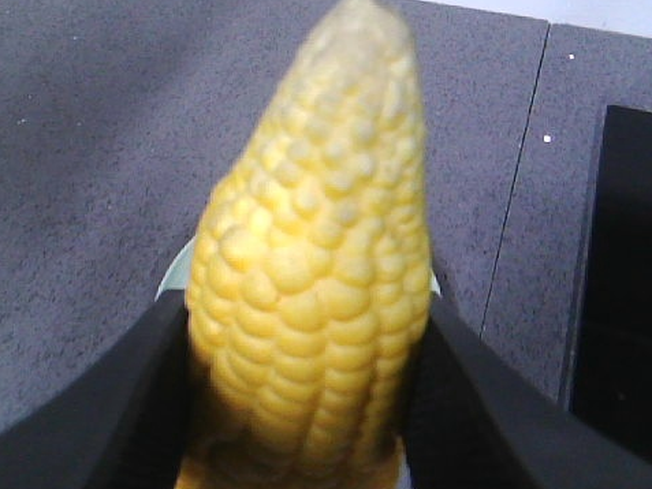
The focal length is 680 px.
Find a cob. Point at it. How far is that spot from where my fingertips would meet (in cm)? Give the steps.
Where the fingertips would meet: at (305, 340), depth ≈ 12.0 cm
Cob: at (308, 294), depth ≈ 9.3 cm
Ahead = object depth − fingertip depth = 9.3 − 12.0 = -2.7 cm
Right of the fingertips ≈ 0.0 cm
Down from the fingertips ≈ -1.3 cm
Straight-line distance = √(ahead² + right² + down²) = √((-2.7)² + 0.0² + (-1.3)²) = 3.0 cm
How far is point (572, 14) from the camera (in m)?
0.65
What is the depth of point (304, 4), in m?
0.70
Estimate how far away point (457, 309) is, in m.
0.48
